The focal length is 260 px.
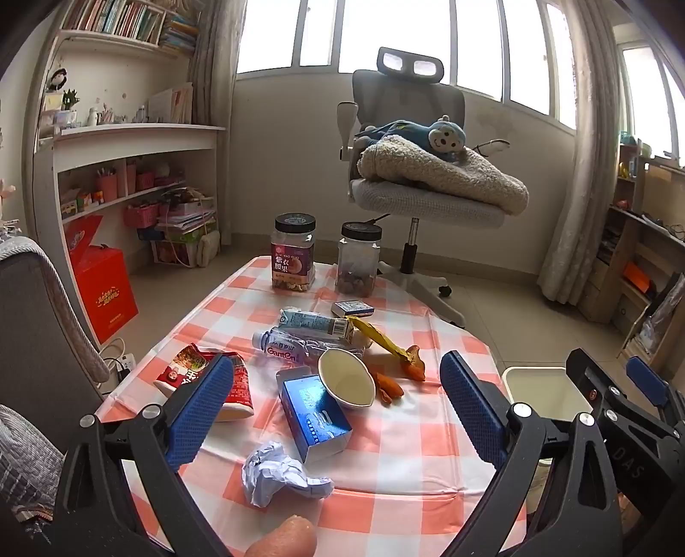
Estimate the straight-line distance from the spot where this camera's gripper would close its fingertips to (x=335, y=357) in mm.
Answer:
195

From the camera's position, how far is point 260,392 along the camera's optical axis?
35.1 cm

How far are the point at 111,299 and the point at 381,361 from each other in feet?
3.18

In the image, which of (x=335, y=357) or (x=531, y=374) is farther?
(x=531, y=374)

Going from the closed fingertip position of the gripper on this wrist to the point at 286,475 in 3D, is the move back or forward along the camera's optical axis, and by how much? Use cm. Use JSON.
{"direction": "forward", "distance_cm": 6.2}

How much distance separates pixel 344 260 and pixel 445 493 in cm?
49.7

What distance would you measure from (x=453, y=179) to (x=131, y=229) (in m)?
1.56

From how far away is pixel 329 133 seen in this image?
1238 mm

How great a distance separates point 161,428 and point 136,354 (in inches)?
35.57

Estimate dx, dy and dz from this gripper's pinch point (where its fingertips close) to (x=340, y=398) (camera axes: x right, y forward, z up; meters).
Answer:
(0.004, 0.151, -0.096)

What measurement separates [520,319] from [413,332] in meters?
0.92

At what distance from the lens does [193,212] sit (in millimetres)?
1182

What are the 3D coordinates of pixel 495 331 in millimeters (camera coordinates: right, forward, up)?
(670, 963, -201)

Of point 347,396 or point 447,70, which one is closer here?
point 347,396

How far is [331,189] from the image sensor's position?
1.38 metres

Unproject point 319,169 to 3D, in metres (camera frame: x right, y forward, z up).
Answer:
(-0.095, 1.335, 0.619)

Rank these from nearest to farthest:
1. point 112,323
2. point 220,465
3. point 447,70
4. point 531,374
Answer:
1. point 220,465
2. point 531,374
3. point 112,323
4. point 447,70

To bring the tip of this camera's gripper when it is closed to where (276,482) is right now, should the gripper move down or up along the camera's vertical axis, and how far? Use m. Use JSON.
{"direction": "down", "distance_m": 0.143}

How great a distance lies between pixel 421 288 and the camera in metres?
0.97

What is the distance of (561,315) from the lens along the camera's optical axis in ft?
3.61

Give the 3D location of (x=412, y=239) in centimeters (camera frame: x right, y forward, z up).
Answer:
(28.2, 94.6, 16.6)

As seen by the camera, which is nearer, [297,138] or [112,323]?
[112,323]

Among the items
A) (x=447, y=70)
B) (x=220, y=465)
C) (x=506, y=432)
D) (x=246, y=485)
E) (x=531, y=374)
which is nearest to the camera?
(x=506, y=432)

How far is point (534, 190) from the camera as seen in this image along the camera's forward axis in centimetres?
116.9

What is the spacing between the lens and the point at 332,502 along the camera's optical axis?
8.44 inches

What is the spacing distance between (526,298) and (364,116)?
130.3 cm

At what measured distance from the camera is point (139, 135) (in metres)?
0.68
